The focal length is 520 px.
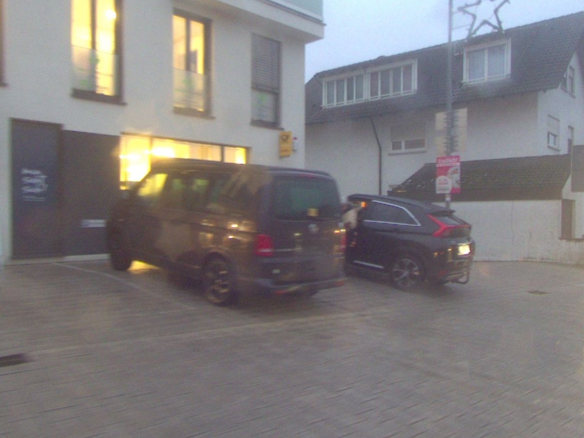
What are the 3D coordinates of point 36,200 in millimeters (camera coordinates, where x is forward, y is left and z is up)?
(10282, 5197, 361)

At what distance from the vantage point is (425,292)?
9.68 m

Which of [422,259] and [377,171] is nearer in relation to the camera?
[422,259]

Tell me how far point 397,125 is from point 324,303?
19.3 meters

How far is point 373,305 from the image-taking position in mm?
8037

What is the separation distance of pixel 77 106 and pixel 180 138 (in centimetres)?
270

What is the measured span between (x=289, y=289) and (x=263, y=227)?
863 mm

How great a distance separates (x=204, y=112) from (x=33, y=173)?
15.2 ft

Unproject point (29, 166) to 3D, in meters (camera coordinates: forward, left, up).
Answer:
(10.18, 5.29, 1.02)

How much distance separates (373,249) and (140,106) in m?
6.15

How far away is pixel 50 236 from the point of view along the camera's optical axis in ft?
34.4

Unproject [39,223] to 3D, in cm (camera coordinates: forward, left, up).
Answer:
(1033, 516, -9)

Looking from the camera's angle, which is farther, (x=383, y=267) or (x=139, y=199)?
(x=383, y=267)

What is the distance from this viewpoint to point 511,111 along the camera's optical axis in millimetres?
22126

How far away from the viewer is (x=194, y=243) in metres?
7.54

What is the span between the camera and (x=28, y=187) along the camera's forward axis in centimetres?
1017

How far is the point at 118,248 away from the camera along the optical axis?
932cm

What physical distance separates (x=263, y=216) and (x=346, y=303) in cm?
218

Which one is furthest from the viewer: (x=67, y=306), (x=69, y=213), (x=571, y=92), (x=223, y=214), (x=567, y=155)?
(x=571, y=92)

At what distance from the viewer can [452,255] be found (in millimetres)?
9537

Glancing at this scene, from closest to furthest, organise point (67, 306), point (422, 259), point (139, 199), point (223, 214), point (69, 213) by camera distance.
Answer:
point (67, 306), point (223, 214), point (139, 199), point (422, 259), point (69, 213)

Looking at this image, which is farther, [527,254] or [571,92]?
[571,92]

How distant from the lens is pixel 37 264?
392 inches
